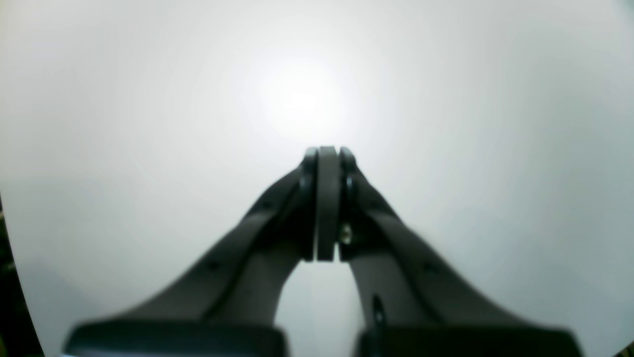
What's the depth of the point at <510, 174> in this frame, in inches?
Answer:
Roughly 6.8 inches
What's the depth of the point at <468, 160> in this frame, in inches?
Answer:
Roughly 7.0 inches
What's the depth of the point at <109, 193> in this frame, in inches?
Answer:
Roughly 10.0 inches
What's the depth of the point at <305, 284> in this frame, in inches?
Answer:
Roughly 7.8 inches
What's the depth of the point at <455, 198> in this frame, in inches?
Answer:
Roughly 7.1 inches
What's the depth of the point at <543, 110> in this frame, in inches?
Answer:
Roughly 6.7 inches
